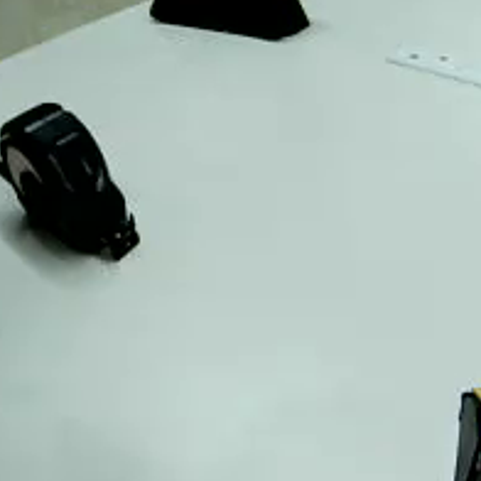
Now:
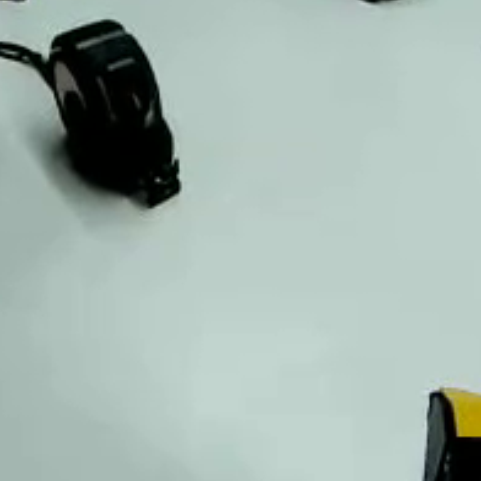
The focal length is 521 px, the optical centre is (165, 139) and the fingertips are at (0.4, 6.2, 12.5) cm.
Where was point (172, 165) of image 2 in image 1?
[128, 220]
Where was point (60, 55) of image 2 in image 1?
[10, 140]
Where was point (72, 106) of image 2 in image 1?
[28, 184]
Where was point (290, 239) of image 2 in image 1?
[247, 264]
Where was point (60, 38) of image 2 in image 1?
[7, 125]
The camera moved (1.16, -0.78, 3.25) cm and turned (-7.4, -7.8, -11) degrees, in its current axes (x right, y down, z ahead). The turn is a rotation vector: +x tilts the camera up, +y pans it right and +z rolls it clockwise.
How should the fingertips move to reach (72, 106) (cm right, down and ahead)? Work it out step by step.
In image 1: (28, 184)
Lens distortion: too large to triangulate
Depth ≈ 31.5 cm
Right of the camera = (x - centre x) * depth / focal length = (72 - 165) * 31.5 / 521 = -5.6 cm
Down from the camera = (y - centre y) * depth / focal length = (106 - 139) * 31.5 / 521 = -2.0 cm
From the fingertips = (right, down, depth) - fingertips = (-5.6, -2.0, 31.5) - (0.4, 6.2, 12.5) = (-6.0, -8.2, 19.0) cm
Would closing now pinch that exact spot? no
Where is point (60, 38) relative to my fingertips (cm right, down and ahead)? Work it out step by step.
In image 1: (7, 125)
Lens distortion: too large to triangulate
Depth ≈ 30.8 cm
Right of the camera ≈ -6.4 cm
Down from the camera ≈ -6.2 cm
From the fingertips = (right, down, depth) - fingertips = (-6.4, -6.2, 30.8) - (0.4, 6.2, 12.5) = (-6.8, -12.4, 18.3) cm
Would closing now pinch that exact spot? no
